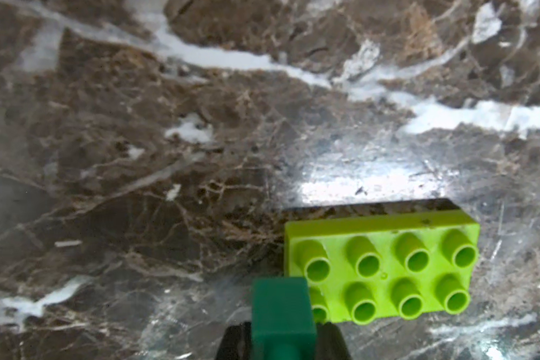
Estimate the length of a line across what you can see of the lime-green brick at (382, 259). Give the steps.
Real size ≈ 3.3 cm
Opposite edges: (379, 216), (387, 317)
Size in pixels = √((387 − 379)² + (317 − 216)²) = 101 px
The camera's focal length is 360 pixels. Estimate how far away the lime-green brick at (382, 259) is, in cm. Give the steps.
Distance from the camera = focal length × real size / size in pixels = 360 × 3.3 / 101 = 11.8 cm
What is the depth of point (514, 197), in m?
0.13
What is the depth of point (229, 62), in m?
0.10
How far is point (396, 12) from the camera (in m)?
0.10
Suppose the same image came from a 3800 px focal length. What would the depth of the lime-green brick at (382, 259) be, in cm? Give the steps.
Distance from the camera = focal length × real size / size in pixels = 3800 × 3.3 / 101 = 124.2 cm
